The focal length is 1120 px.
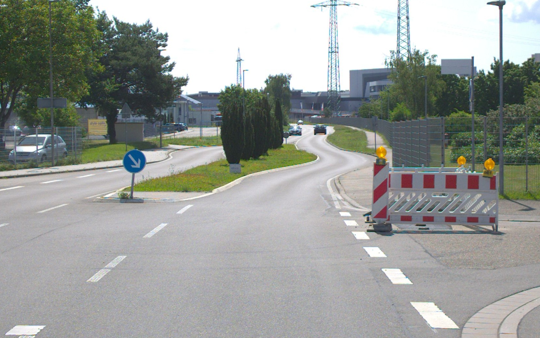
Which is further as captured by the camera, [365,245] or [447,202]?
[447,202]

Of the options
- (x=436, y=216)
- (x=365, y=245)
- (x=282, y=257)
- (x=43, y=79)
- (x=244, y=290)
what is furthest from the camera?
(x=43, y=79)

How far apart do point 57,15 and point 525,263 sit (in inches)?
2439

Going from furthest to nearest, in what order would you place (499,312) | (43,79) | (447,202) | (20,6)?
(43,79) > (20,6) > (447,202) > (499,312)

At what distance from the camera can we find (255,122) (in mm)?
61911

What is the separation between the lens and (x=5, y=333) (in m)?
9.07

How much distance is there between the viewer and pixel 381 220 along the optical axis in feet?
73.5

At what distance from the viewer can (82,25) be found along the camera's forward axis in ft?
220

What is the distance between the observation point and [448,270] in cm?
1399

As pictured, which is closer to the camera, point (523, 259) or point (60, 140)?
point (523, 259)

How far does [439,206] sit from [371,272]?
11.2 metres

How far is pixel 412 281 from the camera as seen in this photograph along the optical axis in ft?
42.3

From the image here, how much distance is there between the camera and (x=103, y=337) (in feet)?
29.6

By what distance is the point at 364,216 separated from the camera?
78.6 ft

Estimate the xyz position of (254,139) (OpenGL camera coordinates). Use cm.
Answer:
(-76, 147, -5540)

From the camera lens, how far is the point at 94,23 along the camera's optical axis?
6876cm

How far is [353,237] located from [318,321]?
333 inches

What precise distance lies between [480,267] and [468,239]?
13.1ft

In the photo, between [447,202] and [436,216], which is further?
[447,202]

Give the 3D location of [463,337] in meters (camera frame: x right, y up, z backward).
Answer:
(1.59, -1.37, -9.20)

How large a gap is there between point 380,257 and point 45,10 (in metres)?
53.4

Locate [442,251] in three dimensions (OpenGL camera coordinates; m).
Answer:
(2.52, -1.19, -16.38)

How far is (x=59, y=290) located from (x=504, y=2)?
65.4 feet
